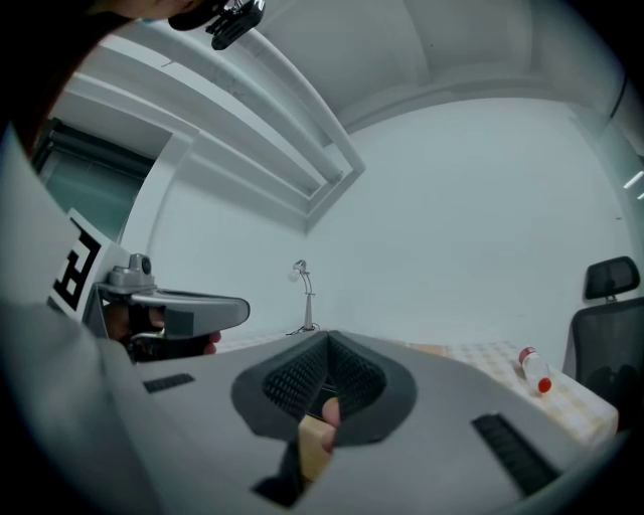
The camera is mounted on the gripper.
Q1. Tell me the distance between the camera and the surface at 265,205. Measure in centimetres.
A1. 93.1 cm

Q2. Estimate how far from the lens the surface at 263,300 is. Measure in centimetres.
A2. 83.4 cm

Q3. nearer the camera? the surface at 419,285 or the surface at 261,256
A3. the surface at 419,285

